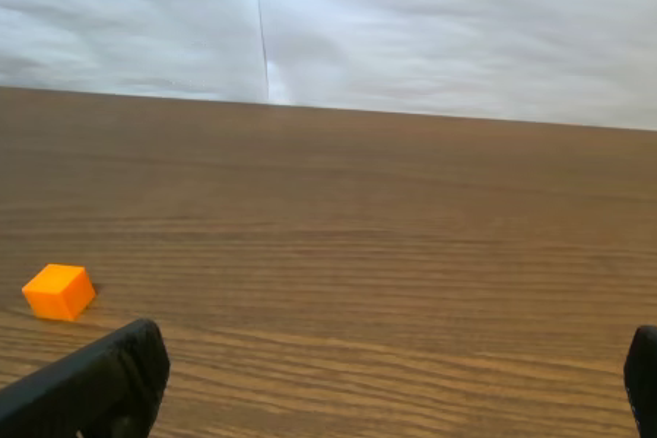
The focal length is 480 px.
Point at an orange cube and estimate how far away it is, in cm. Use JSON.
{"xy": [60, 291], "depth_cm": 30.9}
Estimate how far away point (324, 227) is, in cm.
42.3
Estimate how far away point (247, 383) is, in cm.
28.5
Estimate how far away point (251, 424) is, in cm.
26.2
